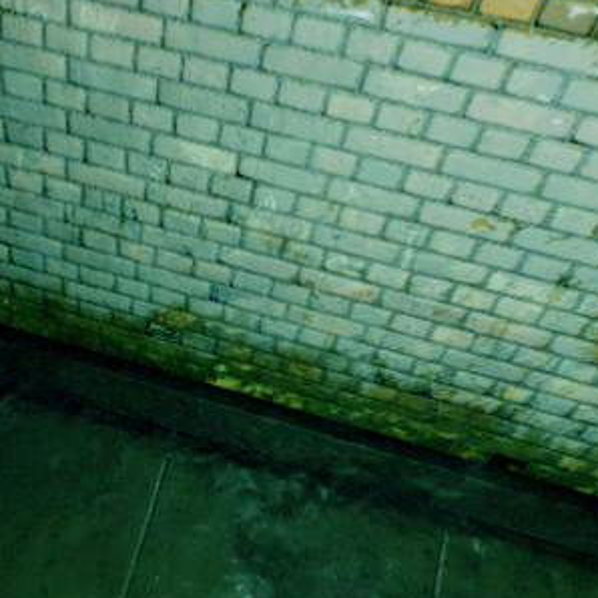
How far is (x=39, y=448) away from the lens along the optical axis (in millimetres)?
2698

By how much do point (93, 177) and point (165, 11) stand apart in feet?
2.14

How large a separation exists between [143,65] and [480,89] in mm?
1025

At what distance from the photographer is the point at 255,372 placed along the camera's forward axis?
2787 millimetres

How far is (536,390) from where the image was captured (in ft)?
8.78

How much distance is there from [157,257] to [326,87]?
905 mm

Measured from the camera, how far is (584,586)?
291 centimetres

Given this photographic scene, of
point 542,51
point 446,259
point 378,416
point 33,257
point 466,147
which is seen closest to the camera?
point 542,51

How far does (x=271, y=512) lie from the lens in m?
2.79

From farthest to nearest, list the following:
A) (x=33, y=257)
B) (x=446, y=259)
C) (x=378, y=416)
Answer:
(x=378, y=416)
(x=33, y=257)
(x=446, y=259)

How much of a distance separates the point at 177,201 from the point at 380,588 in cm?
181

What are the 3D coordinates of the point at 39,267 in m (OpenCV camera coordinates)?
(-1.11, -0.13, 2.58)

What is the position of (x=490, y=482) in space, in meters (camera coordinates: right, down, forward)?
(0.77, 0.78, 2.86)

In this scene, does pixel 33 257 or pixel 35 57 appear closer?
pixel 35 57

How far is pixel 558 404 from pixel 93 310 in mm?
1909

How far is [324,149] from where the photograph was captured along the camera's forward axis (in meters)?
2.18

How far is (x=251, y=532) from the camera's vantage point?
2.74 metres

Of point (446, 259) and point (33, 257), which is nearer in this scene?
point (446, 259)

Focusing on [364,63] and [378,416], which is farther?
[378,416]

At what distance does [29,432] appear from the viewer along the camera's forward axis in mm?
2715

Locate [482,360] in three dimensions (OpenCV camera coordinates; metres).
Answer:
(0.67, 0.24, 2.62)

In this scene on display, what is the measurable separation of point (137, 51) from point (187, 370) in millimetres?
1363

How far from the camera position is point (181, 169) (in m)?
2.27
